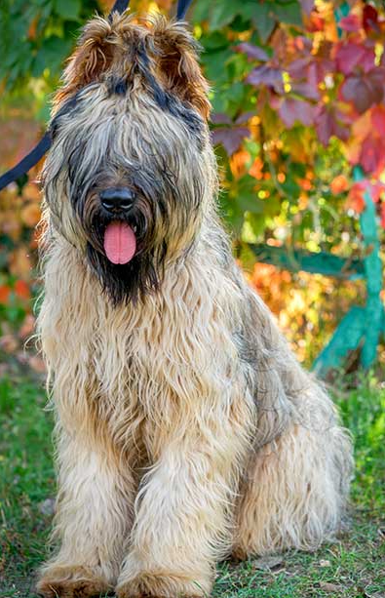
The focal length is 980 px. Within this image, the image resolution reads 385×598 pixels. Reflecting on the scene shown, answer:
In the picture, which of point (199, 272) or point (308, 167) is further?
point (308, 167)

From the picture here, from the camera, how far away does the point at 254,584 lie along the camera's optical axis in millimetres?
3678

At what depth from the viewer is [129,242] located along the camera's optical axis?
10.5 ft

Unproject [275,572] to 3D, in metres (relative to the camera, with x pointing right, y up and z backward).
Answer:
(0.32, -1.05, -3.79)

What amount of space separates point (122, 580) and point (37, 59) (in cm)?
334

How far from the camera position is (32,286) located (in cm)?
759

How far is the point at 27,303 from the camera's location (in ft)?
25.1

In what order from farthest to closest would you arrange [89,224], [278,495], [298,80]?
[298,80] > [278,495] > [89,224]

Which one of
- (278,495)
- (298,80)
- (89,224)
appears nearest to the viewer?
(89,224)

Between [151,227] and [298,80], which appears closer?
[151,227]

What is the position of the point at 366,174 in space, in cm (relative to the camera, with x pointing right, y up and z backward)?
(103, 74, -582)

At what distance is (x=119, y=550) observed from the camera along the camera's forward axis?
146 inches

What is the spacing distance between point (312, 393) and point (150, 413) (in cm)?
97

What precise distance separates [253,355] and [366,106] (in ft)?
6.32

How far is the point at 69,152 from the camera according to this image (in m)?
3.19

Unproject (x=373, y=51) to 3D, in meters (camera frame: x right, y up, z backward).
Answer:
(0.95, 1.30, -5.15)

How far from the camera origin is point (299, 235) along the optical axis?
628 cm

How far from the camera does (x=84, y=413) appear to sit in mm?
3589

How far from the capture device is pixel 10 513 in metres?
4.48

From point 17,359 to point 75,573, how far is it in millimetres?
3843

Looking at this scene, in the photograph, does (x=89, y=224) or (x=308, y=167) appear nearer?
(x=89, y=224)

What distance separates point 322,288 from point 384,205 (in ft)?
3.76

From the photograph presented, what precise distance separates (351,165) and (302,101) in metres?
0.83
